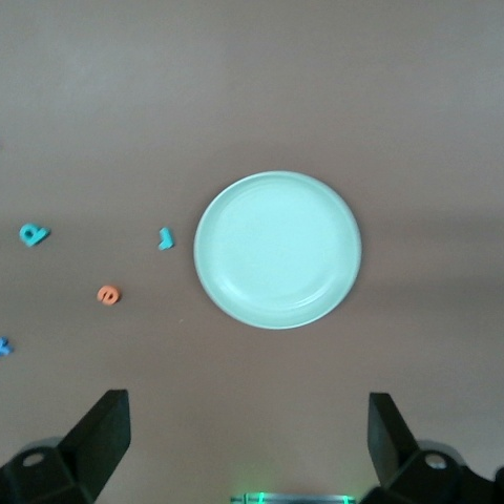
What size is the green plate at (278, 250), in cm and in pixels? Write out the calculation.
Real size ≈ 20.3 cm
Opposite edges: (193, 250), (361, 250)
Apparent size = 361 − 193 = 168 px
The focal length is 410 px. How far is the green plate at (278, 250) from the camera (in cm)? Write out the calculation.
Depth = focal length × real size ÷ apparent size = 410 × 20.3 ÷ 168 = 49.5 cm
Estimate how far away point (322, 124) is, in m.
0.47
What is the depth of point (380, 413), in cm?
13.1
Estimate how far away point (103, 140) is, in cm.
48.8
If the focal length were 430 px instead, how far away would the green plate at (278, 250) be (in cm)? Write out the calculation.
Depth = focal length × real size ÷ apparent size = 430 × 20.3 ÷ 168 = 52.0 cm
